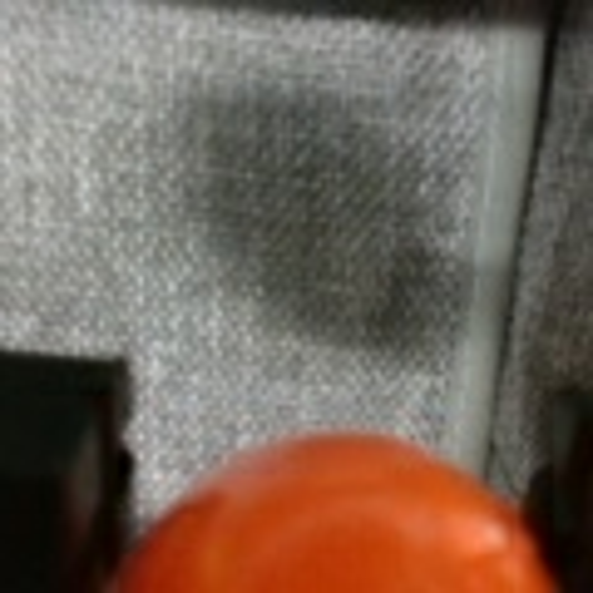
Input: For this image, determine the depth of pixel column 145, row 111.
Output: 0.116 m
Input: Need depth of pixel column 555, row 101 from the camera.
Output: 0.116 m
Input: How far does the camera sit from pixel column 284, row 234?
Output: 0.121 m
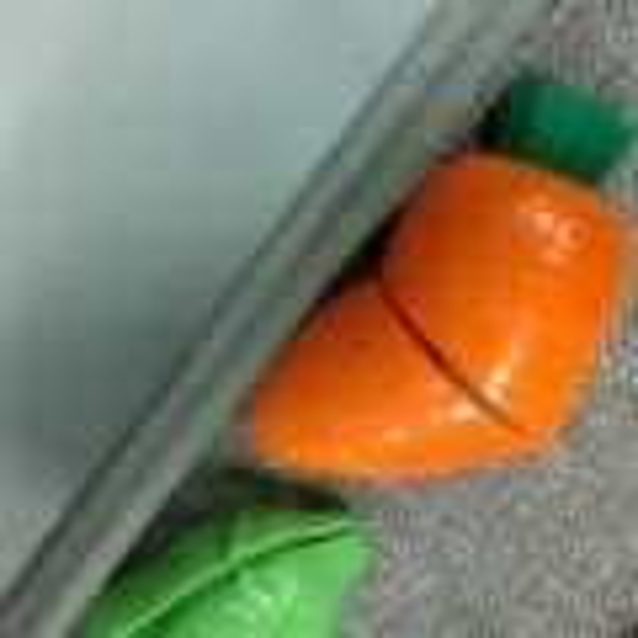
Input: For this image, determine the depth of the carrot at column 454, row 321.
Output: 0.110 m
Input: Need depth of the long green vegetable at column 241, row 587 from the camera.
Output: 0.137 m
Input: How far does the camera sit from pixel column 454, row 332?
Output: 0.110 m
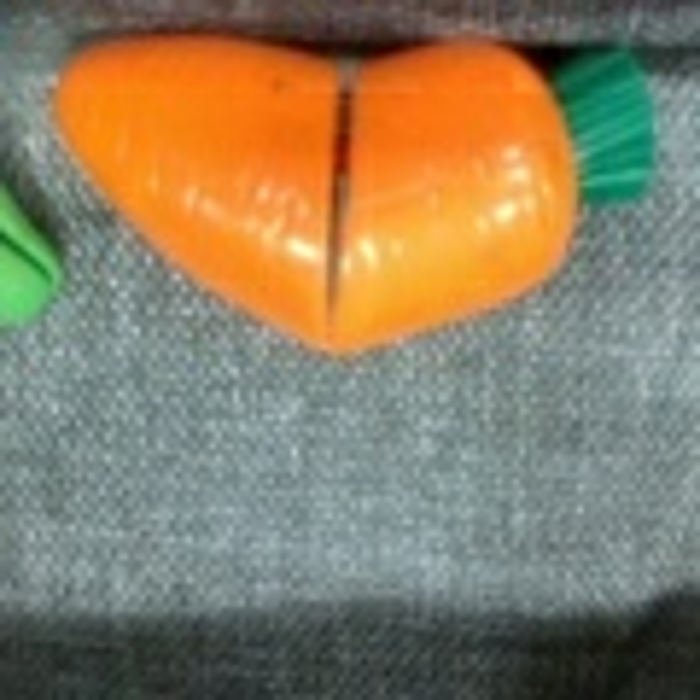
Input: For this image, determine the depth of the carrot at column 323, row 183.
Output: 0.099 m
Input: Need depth of the green oblong vegetable at column 20, row 265 from the camera.
Output: 0.121 m
Input: How far does the camera sit from pixel column 125, row 551?
Output: 0.144 m
